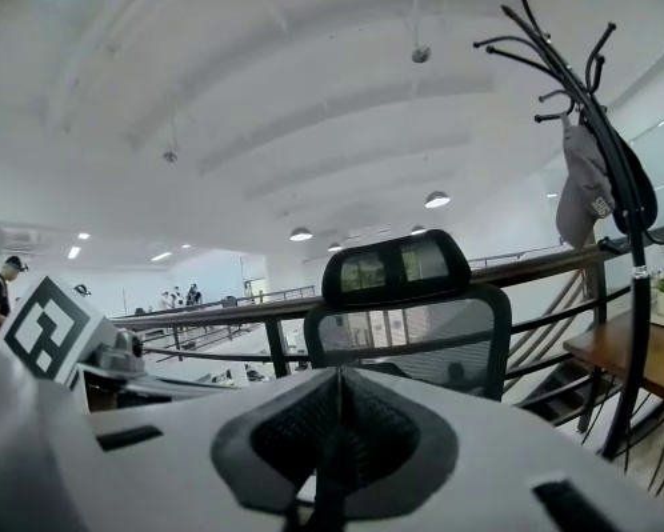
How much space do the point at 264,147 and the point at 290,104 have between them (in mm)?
983

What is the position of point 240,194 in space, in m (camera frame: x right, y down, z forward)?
(-2.091, -1.647, 4.251)

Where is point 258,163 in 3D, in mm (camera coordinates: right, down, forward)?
(-1445, -1996, 3557)

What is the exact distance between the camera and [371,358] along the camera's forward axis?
493 mm

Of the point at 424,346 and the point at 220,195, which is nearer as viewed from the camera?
the point at 424,346

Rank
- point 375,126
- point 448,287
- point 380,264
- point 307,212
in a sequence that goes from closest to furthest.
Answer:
point 448,287 → point 380,264 → point 375,126 → point 307,212

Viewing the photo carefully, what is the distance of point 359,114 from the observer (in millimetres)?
2740

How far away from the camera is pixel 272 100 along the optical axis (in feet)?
7.55

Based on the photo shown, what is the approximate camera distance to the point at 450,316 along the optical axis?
42.4 centimetres

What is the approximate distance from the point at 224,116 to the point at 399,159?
3296mm

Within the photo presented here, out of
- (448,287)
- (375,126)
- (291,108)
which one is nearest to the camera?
(448,287)

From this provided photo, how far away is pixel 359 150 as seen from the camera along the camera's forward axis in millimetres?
3565

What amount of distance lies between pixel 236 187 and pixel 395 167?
3499mm

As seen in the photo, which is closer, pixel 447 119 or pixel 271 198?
pixel 447 119

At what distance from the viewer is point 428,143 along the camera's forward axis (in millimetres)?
3315

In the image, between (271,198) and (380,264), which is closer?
(380,264)

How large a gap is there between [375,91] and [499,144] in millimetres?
2243

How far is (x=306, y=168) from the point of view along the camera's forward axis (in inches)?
155.01

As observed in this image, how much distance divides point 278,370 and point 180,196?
4493mm

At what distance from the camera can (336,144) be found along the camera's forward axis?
341.0 centimetres

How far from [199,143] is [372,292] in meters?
3.76

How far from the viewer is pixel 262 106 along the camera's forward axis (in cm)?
234.6

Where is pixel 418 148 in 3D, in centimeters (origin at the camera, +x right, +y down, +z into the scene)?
(169.2, -234.3, 347.6)
